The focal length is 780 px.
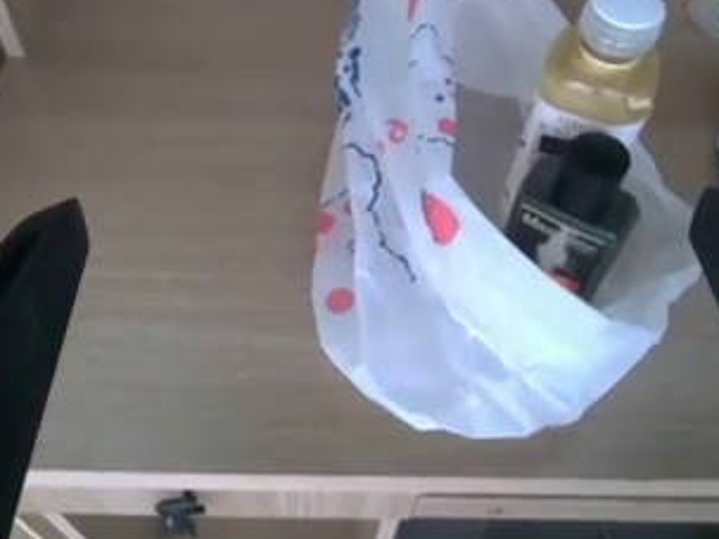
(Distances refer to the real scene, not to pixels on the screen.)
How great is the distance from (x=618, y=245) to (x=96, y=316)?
0.31 metres

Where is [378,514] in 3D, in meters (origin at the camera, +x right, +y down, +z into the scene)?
(0.012, 0.176, 0.580)

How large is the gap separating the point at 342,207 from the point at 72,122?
0.748 feet

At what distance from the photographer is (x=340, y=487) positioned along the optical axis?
0.46m

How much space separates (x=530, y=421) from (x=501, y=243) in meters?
0.11

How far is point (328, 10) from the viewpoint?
668 millimetres

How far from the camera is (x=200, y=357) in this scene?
48.3 cm

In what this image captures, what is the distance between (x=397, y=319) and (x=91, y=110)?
0.998 feet

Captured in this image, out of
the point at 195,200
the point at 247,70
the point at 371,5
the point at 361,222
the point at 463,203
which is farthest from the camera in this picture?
the point at 247,70

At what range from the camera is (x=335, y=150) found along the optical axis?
534 mm

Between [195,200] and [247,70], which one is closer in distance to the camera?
[195,200]

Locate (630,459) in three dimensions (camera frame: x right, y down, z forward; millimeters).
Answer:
(152, 108, 467)

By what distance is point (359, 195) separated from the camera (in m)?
0.47

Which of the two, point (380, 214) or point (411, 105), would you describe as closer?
point (411, 105)

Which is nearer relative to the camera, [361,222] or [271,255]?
[361,222]

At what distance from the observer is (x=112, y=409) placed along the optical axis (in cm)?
46.0

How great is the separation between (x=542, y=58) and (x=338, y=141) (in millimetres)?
159

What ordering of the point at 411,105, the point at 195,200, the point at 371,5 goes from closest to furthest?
the point at 411,105 → the point at 371,5 → the point at 195,200

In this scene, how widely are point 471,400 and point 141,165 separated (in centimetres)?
29.1

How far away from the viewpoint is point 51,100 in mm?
592

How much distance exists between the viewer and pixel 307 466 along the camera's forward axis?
0.45 meters

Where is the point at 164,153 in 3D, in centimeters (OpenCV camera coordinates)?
(-14.3, -8.4, 57.0)

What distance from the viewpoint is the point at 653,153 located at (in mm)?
601
